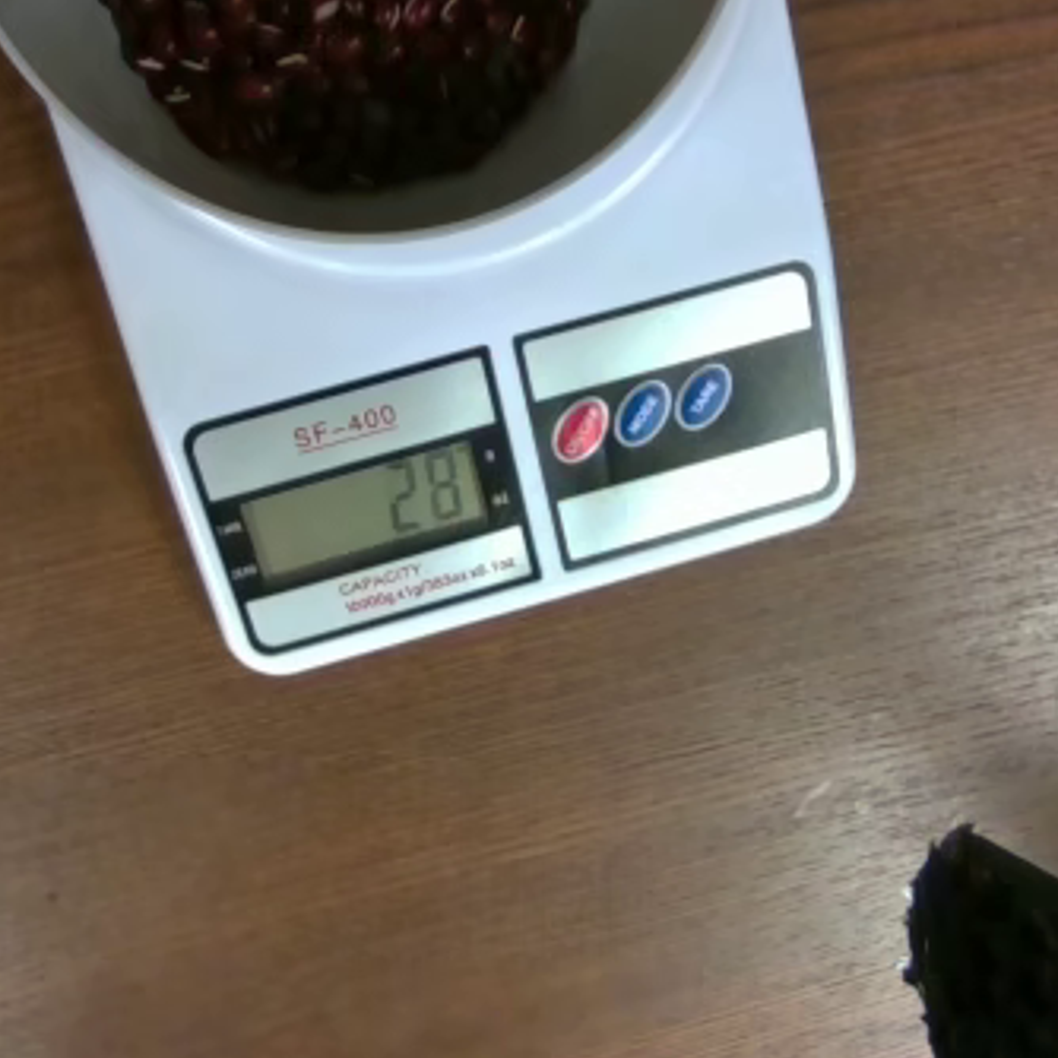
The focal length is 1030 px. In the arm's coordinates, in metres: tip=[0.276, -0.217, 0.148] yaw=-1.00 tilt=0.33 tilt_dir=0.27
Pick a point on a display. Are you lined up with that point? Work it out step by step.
Display: at (410, 498)
Spot straight below the gripper: (386, 580)
Offset right in the picture ≈ 0.005 m
Offset up in the picture ≈ 0.019 m
Picture right, in the arm's axes = (cos(yaw), sin(yaw)) = (cos(-1.00), sin(-1.00)) = (0.540, -0.841)
Picture up, in the arm's axes = (-sin(yaw), cos(yaw)) = (0.841, 0.540)
Move = offset right × picture right + offset up × picture up = 0.005 × (0.540, -0.841) + 0.019 × (0.841, 0.540) = (0.019, 0.006) m
New position = tip + move = (0.276, -0.217) + (0.019, 0.006) = (0.295, -0.211) m
Length of the move = √(0.019² + 0.006²) = 0.01992 m
Lined up (within 0.02 m)? 0.01992 < 0.02, so yes
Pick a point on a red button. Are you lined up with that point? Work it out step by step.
Red button: at (587, 419)
Spot straight below the gripper: (386, 580)
Offset right in the picture ≈ 0.045 m
Offset up in the picture ≈ 0.037 m
Picture right, in the arm's axes = (cos(yaw), sin(yaw)) = (cos(-1.00), sin(-1.00)) = (0.540, -0.841)
Picture up, in the arm's axes = (-sin(yaw), cos(yaw)) = (0.841, 0.540)
Move = offset right × picture right + offset up × picture up = 0.045 × (0.540, -0.841) + 0.037 × (0.841, 0.540) = (0.055, -0.018) m
New position = tip + move = (0.276, -0.217) + (0.055, -0.018) = (0.331, -0.235) m
Length of the move = √(0.055² + (-0.018)²) = 0.058 m
Lined up (within 0.02 m)? 0.058 ≥ 0.02, so no
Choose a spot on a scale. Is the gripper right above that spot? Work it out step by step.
Scale: at (489, 372)
Spot straight below the gripper: (386, 580)
Offset right in the picture ≈ 0.022 m
Offset up in the picture ≈ 0.047 m
Picture right, in the arm's axes = (cos(yaw), sin(yaw)) = (cos(-1.00), sin(-1.00)) = (0.540, -0.841)
Picture up, in the arm's axes = (-sin(yaw), cos(yaw)) = (0.841, 0.540)
Move = offset right × picture right + offset up × picture up = 0.022 × (0.540, -0.841) + 0.047 × (0.841, 0.540) = (0.051, 0.007) m
New position = tip + move = (0.276, -0.217) + (0.051, 0.007) = (0.327, -0.210) m
Length of the move = √(0.051² + 0.007²) = 0.051 m
Lined up (within 0.02 m)? 0.051 ≥ 0.02, so no
